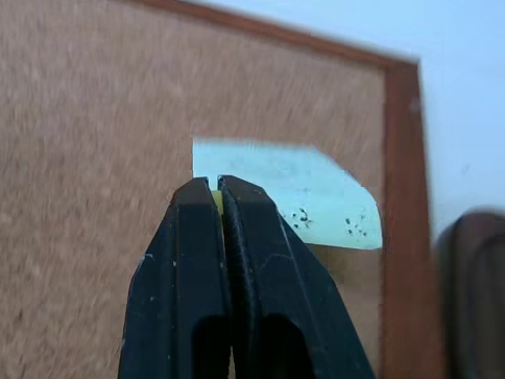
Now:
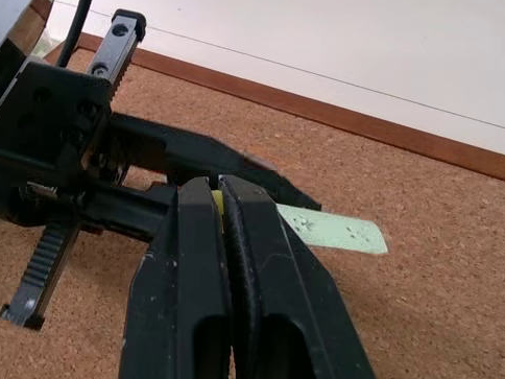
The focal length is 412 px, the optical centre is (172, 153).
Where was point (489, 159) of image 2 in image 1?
[281, 30]
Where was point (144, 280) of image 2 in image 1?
on the gripper
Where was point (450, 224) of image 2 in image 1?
[241, 81]
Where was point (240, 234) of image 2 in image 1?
on the gripper
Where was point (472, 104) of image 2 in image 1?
out of view
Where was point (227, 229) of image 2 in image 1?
on the gripper
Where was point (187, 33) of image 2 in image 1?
out of view
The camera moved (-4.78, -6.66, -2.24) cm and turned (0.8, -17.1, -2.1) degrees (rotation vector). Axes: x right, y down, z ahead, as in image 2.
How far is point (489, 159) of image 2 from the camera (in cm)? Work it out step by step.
Same point in image 1: (281, 30)
Lens distortion: too large to triangulate
Depth ≈ 22.8 cm
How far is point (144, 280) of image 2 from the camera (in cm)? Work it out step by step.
Same point in image 1: it moves with the camera, so can't triangulate
Depth ≈ 6.5 cm
